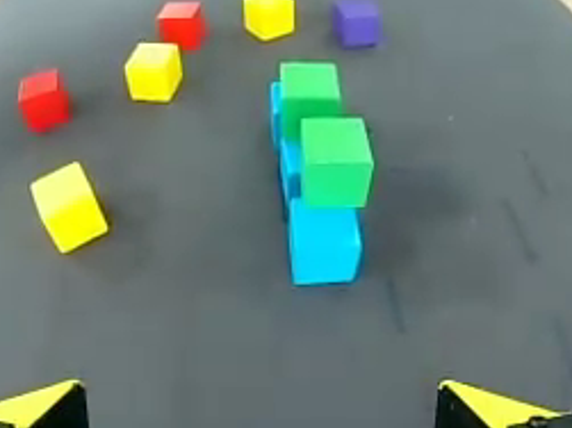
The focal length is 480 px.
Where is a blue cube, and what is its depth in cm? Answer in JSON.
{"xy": [322, 231], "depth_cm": 21.4}
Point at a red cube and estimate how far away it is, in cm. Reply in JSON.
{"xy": [44, 101], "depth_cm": 29.7}
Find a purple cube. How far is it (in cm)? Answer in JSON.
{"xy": [358, 19], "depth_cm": 34.5}
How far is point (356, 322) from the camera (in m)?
0.22
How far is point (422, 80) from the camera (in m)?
0.34
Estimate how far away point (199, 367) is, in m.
0.21
